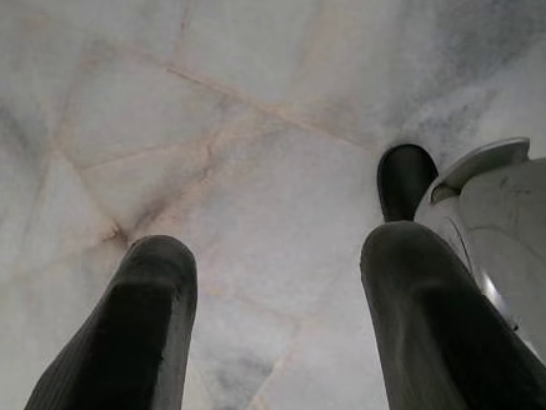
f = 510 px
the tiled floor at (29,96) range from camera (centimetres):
64
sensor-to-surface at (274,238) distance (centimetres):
65
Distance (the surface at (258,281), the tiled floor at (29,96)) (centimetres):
38
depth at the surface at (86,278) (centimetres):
67
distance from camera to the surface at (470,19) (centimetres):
60
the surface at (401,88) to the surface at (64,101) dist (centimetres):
42
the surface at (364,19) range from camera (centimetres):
61
